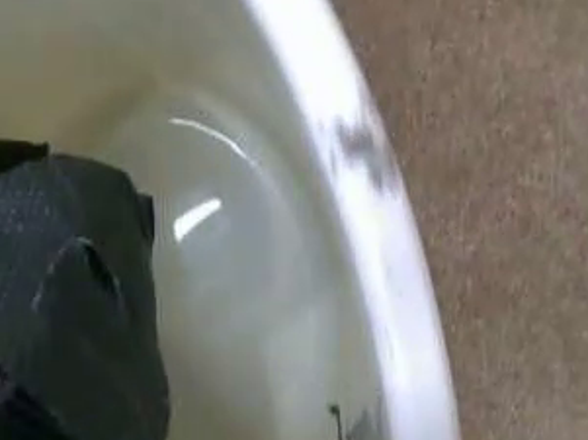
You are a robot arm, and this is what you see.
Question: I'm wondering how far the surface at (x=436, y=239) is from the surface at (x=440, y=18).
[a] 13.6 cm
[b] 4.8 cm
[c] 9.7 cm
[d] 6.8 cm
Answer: [c] 9.7 cm

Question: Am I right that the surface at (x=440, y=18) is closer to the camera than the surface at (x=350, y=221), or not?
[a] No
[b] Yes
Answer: [a] No

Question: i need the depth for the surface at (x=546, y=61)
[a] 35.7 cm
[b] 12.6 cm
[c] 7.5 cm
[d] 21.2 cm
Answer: [a] 35.7 cm

